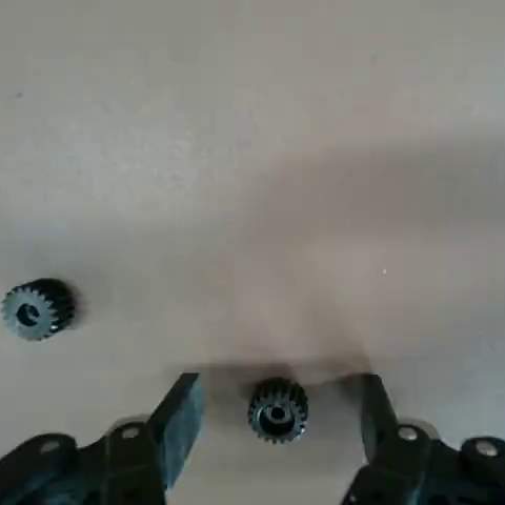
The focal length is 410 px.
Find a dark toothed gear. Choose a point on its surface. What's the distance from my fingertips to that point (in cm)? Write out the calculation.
Where the fingertips would meet: at (282, 390), depth ≈ 15.6 cm
Dark toothed gear: at (39, 307), depth ≈ 14.5 cm
Forward = object depth − fingertip depth = 14.5 − 15.6 = -1.1 cm
Right of the fingertips ≈ -8.6 cm
Down from the fingertips ≈ -3.3 cm
Total distance = √(forward² + right² + down²) = √((-1.1)² + (-8.6)² + (-3.3)²) = 9.3 cm
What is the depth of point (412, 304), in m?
0.146
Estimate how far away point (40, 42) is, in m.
0.137
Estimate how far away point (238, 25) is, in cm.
13.2
